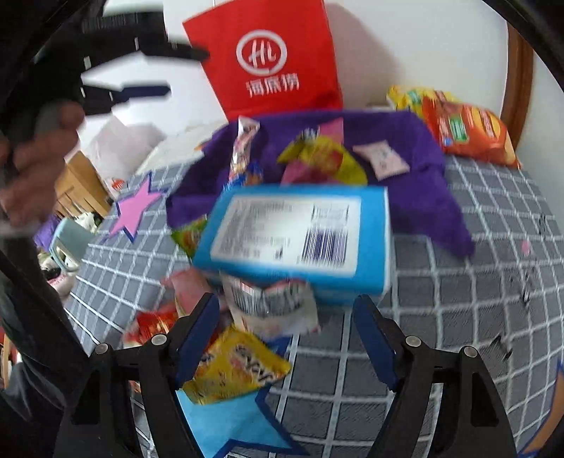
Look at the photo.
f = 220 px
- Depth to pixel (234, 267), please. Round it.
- 16 cm
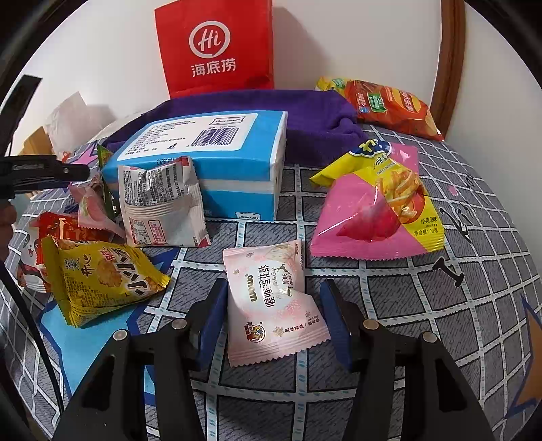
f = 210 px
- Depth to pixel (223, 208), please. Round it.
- 15 cm
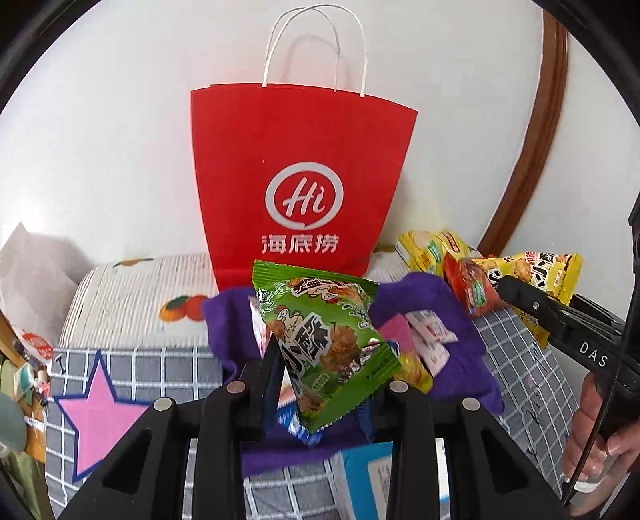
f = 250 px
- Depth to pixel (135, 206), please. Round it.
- 30 cm
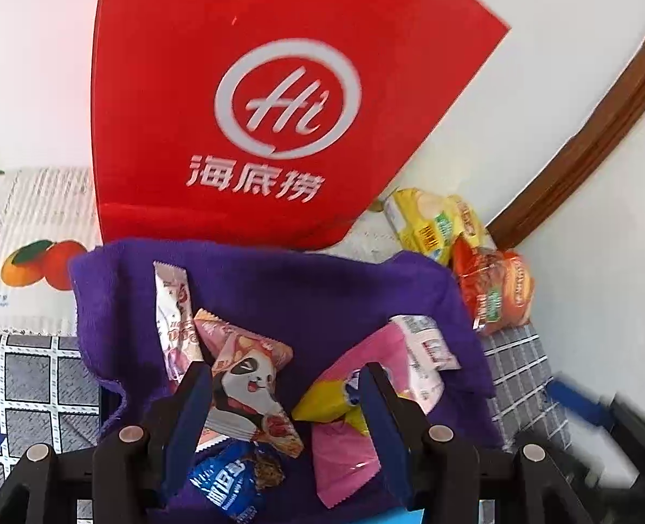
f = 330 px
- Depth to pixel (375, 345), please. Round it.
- 24 cm
